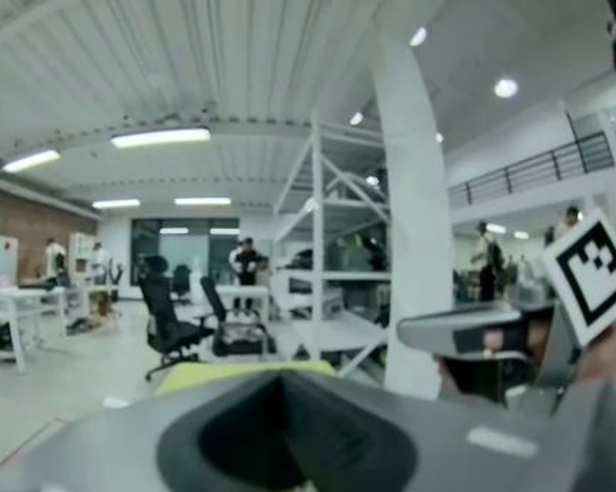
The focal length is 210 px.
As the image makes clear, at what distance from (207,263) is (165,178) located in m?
2.232

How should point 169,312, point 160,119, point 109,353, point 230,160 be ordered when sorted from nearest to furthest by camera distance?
point 169,312 < point 109,353 < point 160,119 < point 230,160

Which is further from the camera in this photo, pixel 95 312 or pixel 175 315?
pixel 95 312

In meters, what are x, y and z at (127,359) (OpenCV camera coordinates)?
(-1.954, 1.240, 1.670)

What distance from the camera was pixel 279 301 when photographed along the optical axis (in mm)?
2527

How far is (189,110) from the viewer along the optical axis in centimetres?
211.5

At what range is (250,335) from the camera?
5.218ft

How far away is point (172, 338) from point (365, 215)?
69.39 inches

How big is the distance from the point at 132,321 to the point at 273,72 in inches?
173.29

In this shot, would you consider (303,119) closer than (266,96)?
No

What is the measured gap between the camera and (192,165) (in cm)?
345.9

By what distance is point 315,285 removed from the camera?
111.7 centimetres

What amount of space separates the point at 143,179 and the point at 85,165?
1.223 m

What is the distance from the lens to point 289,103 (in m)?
2.247

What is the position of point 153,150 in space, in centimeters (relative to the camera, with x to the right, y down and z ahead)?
(-240.1, -159.0, 278.4)

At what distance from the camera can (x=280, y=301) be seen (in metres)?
2.536

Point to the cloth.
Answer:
(232, 374)

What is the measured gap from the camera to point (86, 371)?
121.4cm
